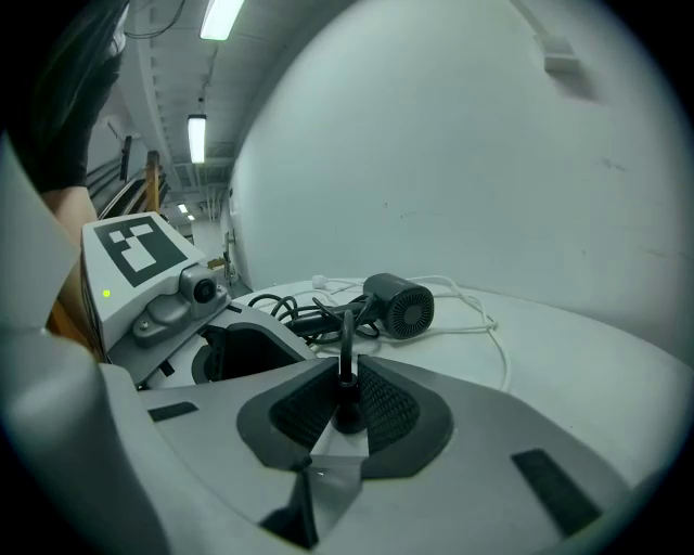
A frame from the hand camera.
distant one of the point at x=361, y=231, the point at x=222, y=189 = the point at x=222, y=189
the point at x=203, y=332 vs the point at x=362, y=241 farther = the point at x=362, y=241
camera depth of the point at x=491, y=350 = 0.160 metres
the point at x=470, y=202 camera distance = 0.304 metres
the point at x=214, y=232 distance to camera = 4.043 metres
